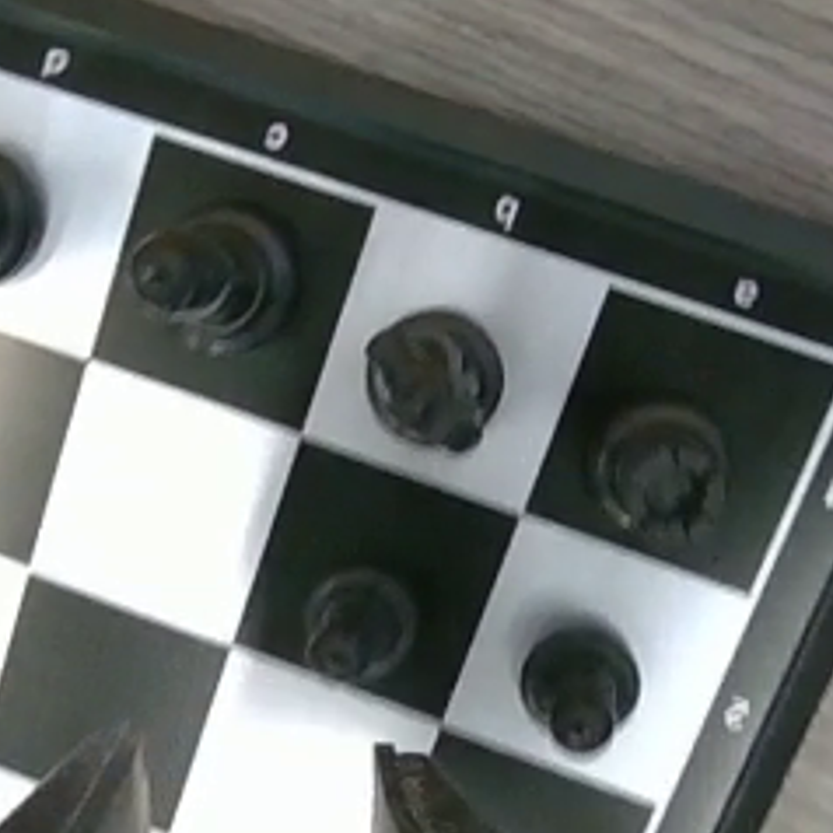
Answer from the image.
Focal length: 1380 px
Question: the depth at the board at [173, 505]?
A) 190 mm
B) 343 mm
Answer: A

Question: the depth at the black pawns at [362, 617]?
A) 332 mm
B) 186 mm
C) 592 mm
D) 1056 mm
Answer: B

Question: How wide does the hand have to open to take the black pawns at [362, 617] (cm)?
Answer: 1.5 cm.

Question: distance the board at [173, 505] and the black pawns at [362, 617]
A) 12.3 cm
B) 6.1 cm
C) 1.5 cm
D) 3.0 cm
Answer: D

